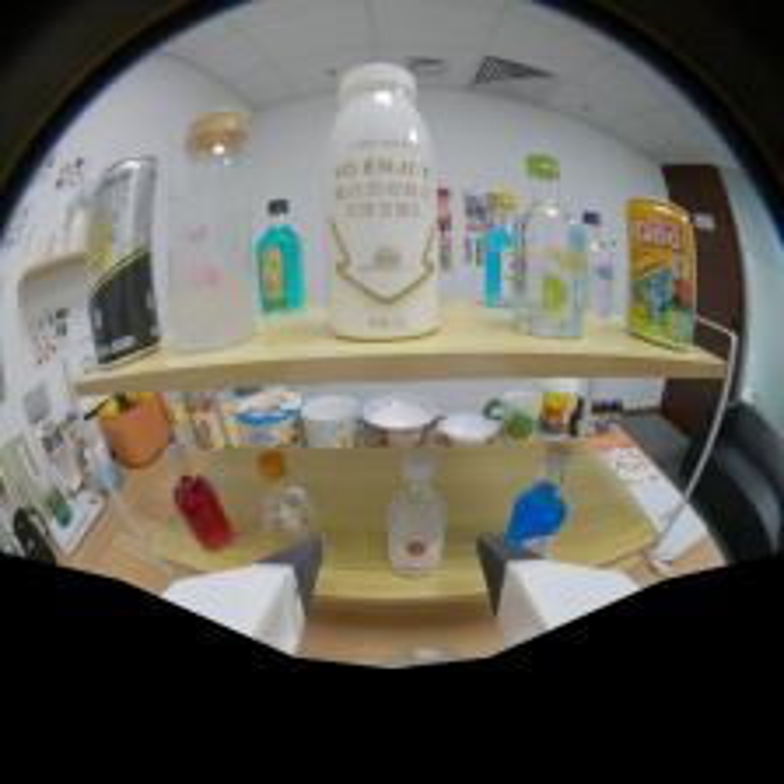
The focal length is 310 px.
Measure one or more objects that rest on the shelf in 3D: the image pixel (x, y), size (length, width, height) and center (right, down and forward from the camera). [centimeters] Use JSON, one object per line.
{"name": "clear bottle", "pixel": [418, 519], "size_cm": [3.4, 2.6, 9.9], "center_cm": [1.6, 8.7, 18.1]}
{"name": "clear bottle", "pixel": [288, 516], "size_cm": [3.5, 2.4, 9.8], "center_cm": [-6.8, 8.9, 18.5]}

